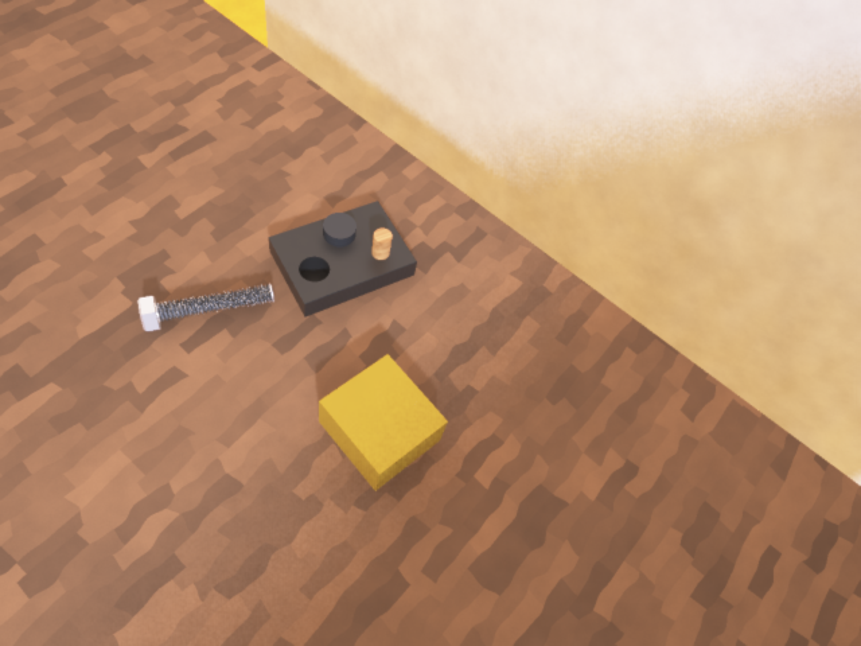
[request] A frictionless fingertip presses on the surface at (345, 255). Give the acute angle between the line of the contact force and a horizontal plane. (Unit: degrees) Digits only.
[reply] 90
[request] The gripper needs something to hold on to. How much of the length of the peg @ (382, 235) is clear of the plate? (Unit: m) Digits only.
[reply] 0.023
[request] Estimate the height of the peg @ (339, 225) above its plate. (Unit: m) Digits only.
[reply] 0.011
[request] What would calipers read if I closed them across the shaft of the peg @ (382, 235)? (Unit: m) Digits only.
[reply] 0.015
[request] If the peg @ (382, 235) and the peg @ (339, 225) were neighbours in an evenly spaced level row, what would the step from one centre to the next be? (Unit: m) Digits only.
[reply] 0.038
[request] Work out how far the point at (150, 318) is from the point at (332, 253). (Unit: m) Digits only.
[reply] 0.148
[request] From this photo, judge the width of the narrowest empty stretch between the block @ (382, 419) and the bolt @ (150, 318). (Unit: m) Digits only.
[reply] 0.098
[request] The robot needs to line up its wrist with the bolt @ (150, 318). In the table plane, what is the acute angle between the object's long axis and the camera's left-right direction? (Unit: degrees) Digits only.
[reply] 17
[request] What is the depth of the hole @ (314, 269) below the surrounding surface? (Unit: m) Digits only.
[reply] 0.017
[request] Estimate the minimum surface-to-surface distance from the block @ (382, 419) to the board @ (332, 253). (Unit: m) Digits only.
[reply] 0.073
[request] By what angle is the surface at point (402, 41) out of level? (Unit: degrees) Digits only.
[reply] 90
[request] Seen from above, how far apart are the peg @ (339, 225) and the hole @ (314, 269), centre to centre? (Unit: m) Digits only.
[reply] 0.041
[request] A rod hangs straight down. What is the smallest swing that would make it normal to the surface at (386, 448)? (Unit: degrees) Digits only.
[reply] 0
